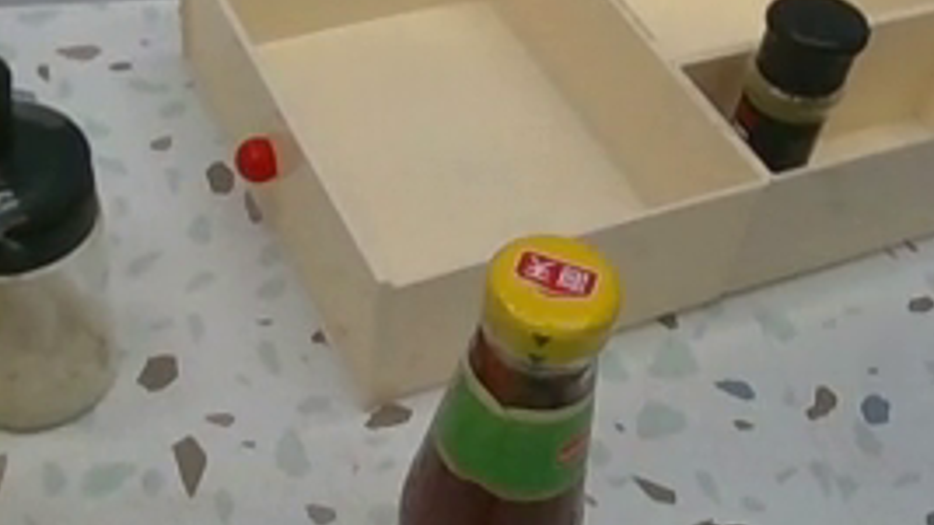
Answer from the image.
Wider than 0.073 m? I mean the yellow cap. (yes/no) no
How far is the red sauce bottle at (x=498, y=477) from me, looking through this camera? 0.353 m
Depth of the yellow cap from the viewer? 0.320 m
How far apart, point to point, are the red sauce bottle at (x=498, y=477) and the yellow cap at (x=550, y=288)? 0.059 m
